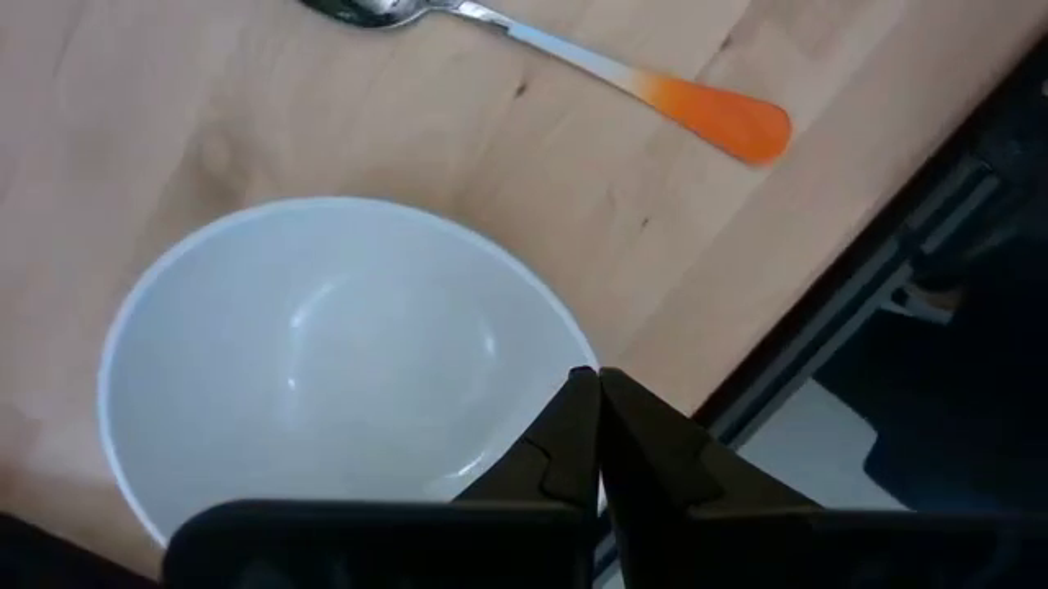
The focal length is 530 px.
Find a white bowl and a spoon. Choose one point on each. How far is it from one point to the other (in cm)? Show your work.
White bowl: pixel (344, 349), depth ≈ 21.8 cm
Spoon: pixel (732, 120), depth ≈ 20.3 cm
Difference in the image plane ≈ 17.8 cm
Depth difference = 21.8 - 20.3 = 1.5 cm
Total distance = √(difference in the image plane² + depth difference²) = √(17.8² + 1.5²) = 17.9 cm
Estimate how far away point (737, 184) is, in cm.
21.2
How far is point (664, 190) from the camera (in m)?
0.211
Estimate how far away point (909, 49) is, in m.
0.200
